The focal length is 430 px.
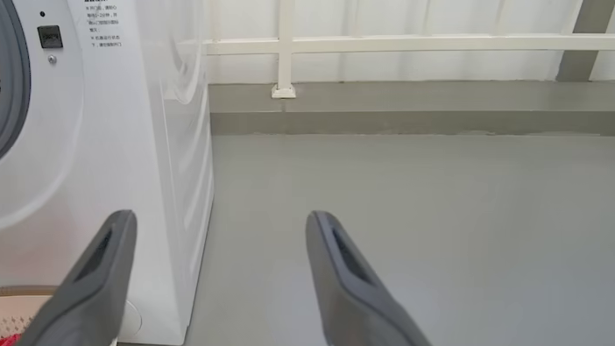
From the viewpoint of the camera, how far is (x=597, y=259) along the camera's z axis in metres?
0.814

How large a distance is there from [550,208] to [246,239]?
582 mm

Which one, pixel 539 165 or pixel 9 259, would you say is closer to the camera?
pixel 9 259

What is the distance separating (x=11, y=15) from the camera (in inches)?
13.58

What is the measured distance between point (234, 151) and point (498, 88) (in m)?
0.764

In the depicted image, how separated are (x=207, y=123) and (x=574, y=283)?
0.626 m

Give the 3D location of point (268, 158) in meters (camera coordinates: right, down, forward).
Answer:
(-0.097, -0.034, 1.045)

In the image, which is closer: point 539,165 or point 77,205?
point 77,205

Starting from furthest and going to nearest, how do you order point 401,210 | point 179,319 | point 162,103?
point 401,210 > point 179,319 > point 162,103

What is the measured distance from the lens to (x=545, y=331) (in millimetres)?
674

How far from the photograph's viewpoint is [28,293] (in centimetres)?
48.6

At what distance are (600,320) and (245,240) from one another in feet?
1.728

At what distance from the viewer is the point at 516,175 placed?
104.1cm

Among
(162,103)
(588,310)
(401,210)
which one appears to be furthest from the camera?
(401,210)

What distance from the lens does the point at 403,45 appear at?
1.202 m

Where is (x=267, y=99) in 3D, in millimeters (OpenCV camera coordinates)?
(-112, -205, 1194)

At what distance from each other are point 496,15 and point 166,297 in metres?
1.162

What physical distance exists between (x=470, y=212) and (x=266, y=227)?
38.9cm

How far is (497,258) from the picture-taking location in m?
0.801

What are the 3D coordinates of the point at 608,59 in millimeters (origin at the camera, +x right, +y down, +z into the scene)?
(826, -322, 1382)

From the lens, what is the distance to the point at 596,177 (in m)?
1.038

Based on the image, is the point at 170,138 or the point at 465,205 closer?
the point at 170,138

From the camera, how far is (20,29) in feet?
1.160
